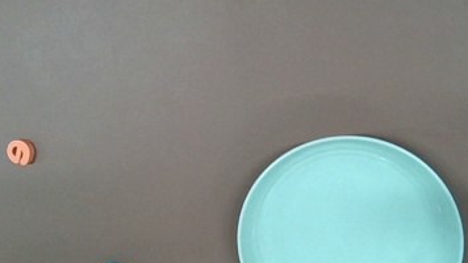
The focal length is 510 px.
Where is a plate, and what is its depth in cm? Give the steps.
Pixel: (350, 228)
Opposite edges: (241, 261), (459, 217)
Size in pixels = sqrt((459 - 241)^2 + (261 - 217)^2) = 222 px
Actual size ≈ 19.7 cm
Depth = focal length * actual size / size in pixels = 510 * 19.7 / 222 = 45.3 cm
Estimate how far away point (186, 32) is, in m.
0.468
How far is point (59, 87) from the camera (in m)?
0.499
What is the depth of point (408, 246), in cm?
46.5
